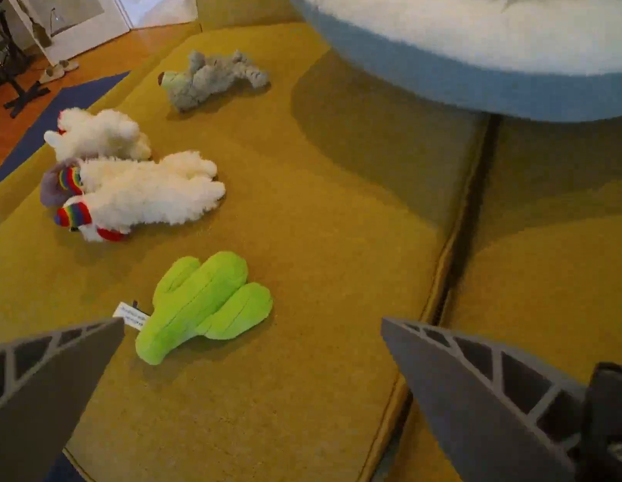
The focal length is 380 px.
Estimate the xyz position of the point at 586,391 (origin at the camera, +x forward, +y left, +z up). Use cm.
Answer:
(6.3, -4.9, -2.6)

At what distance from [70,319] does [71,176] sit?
143 millimetres

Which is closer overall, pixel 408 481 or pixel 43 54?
pixel 408 481

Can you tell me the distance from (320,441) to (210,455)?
0.080m

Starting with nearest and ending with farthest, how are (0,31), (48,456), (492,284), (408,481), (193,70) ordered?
1. (48,456)
2. (408,481)
3. (492,284)
4. (193,70)
5. (0,31)

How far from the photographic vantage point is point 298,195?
1.197 ft

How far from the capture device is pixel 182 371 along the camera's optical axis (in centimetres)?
28.7

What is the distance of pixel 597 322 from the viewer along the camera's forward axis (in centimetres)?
25.0

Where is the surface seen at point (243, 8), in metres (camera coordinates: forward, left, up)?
(0.676, 0.123, 0.453)

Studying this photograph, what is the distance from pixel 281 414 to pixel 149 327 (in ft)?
0.384

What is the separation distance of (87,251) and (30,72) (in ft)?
12.359

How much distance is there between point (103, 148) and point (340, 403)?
0.382 meters

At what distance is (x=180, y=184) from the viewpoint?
347 mm

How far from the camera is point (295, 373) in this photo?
281 mm

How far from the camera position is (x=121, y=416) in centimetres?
28.0

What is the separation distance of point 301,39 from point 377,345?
45.7cm

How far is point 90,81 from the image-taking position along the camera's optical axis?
7.512 feet

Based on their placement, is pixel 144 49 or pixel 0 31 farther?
pixel 0 31

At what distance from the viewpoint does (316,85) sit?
45.3cm

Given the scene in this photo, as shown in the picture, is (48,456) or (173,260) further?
(173,260)

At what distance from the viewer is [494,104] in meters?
0.291

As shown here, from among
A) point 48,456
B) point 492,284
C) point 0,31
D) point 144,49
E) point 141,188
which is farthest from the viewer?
point 0,31

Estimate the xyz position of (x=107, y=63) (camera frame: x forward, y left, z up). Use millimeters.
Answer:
(2523, 1523, 1351)
